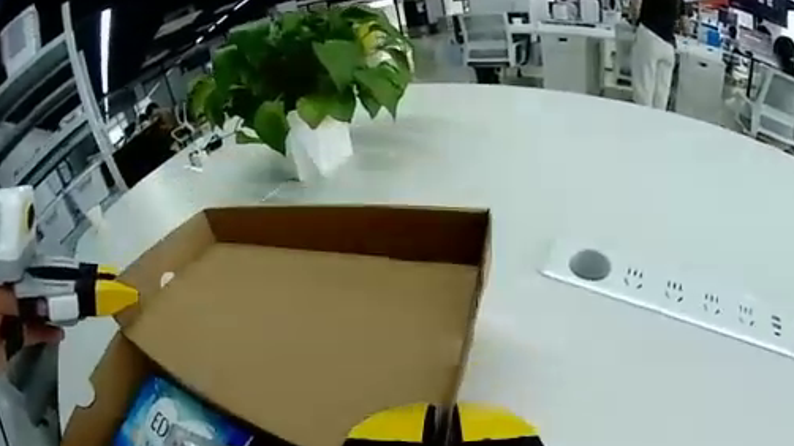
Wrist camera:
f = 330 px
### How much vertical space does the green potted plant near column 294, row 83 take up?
25.7 cm

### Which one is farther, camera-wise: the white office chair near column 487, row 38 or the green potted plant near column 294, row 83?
The white office chair

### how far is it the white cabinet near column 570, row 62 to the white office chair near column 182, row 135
527.0 cm

